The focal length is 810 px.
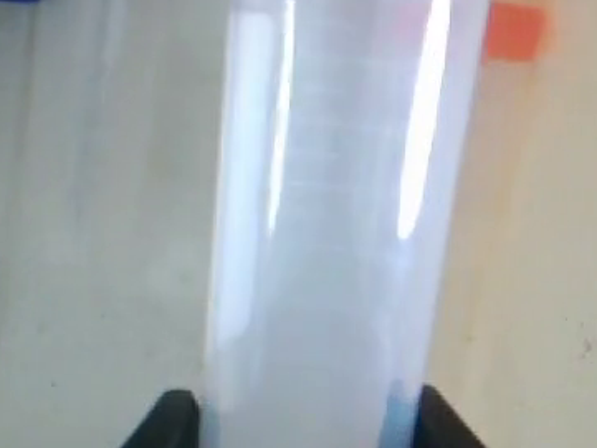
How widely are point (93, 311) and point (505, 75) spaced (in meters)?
0.130

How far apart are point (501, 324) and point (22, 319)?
0.136 metres

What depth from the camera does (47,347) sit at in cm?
22.8

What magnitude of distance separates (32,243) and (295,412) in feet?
0.470

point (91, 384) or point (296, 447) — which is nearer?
point (296, 447)

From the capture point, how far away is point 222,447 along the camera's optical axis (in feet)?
0.328

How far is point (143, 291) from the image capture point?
0.744 feet

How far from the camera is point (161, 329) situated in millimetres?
230

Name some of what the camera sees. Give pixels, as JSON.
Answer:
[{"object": "held capped tube", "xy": [329, 233]}]

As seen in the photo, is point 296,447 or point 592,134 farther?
point 592,134

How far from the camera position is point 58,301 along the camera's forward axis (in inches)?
8.87

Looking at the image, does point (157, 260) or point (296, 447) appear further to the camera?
point (157, 260)

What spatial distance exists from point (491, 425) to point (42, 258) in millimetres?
139

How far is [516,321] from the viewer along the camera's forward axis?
0.237 m

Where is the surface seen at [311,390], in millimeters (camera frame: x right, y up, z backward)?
(2, -20, -97)

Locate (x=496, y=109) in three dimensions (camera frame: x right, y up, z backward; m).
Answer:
(0.054, 0.031, -0.221)

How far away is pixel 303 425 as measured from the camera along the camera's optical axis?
0.097 metres

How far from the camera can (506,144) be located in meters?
0.223
